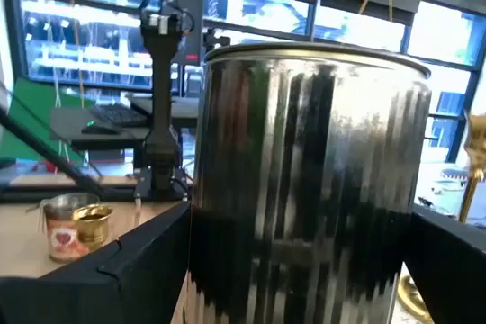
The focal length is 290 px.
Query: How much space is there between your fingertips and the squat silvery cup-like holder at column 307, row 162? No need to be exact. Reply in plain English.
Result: The squat silvery cup-like holder at column 307, row 162 is 44 millimeters away.
